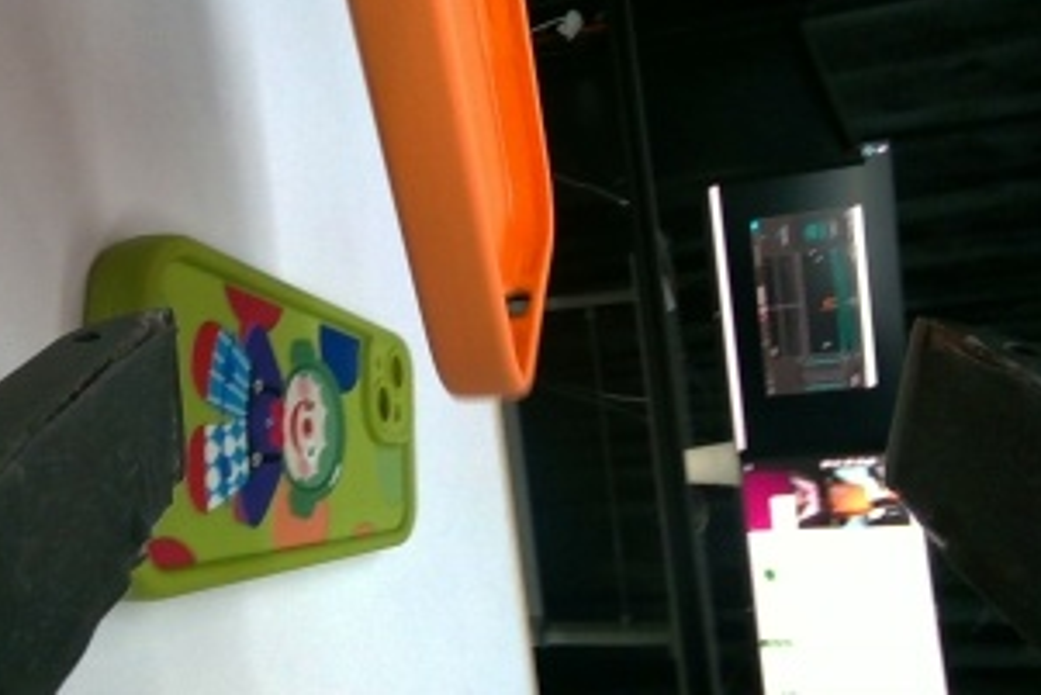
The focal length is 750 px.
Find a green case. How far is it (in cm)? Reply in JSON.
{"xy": [295, 492], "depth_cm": 19.7}
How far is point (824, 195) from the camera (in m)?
1.121
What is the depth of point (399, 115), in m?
0.092
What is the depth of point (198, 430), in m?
0.161
